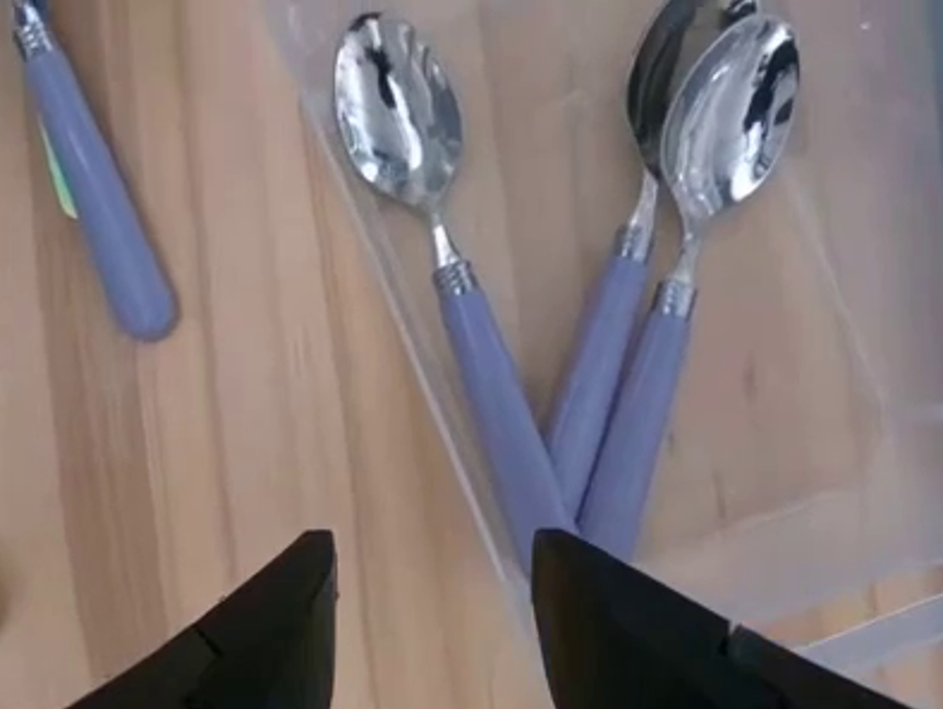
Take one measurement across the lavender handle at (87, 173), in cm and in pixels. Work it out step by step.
Physical size: about 8.9 cm
Edge pixels: (36, 53), (158, 340)
Apparent size = sqrt((158 - 36)^2 + (340 - 53)^2) = 312 px
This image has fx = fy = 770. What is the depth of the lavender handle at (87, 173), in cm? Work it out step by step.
Distance from the camera = focal length * physical size / apparent size = 770 * 8.9 / 312 = 22.0 cm
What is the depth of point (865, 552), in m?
0.230
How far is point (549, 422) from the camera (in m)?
0.225
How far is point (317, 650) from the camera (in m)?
0.081
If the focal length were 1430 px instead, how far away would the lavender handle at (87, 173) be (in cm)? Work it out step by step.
Distance from the camera = focal length * physical size / apparent size = 1430 * 8.9 / 312 = 40.8 cm
